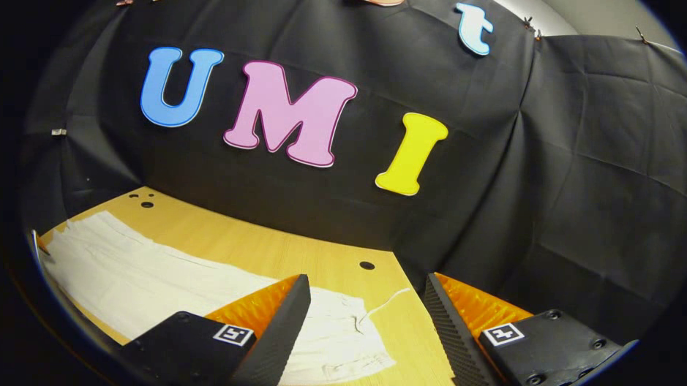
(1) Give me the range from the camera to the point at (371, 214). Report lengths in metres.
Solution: 0.797
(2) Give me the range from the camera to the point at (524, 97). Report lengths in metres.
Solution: 0.680
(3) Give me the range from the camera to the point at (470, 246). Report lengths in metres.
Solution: 0.786
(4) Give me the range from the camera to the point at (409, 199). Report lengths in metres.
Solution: 0.783
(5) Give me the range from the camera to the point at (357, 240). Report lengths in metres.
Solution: 0.849
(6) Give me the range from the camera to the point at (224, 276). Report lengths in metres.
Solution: 0.483
